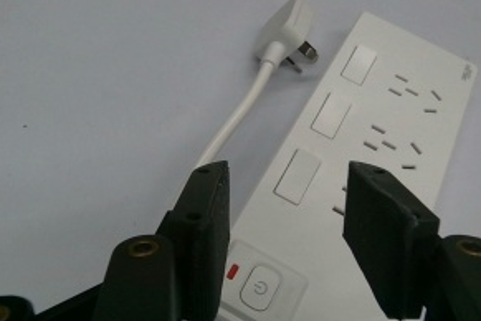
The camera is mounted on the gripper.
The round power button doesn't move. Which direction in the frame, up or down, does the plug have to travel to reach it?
Down
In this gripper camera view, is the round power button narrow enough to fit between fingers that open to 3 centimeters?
Yes
